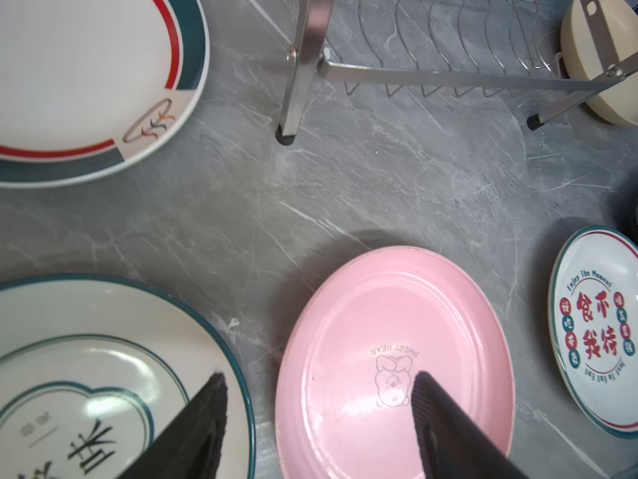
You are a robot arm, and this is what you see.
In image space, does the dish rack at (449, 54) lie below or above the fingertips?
Above.
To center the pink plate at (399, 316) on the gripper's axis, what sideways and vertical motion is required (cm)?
7.0cm to the right, 7.6cm down.
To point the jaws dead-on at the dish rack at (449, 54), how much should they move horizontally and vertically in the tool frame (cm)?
15.0cm to the right, 12.3cm up.
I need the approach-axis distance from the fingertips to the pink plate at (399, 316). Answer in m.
About 0.117m.
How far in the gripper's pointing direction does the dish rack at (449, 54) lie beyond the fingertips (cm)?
About 29.5cm.
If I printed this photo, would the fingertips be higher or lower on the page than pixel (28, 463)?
Higher.
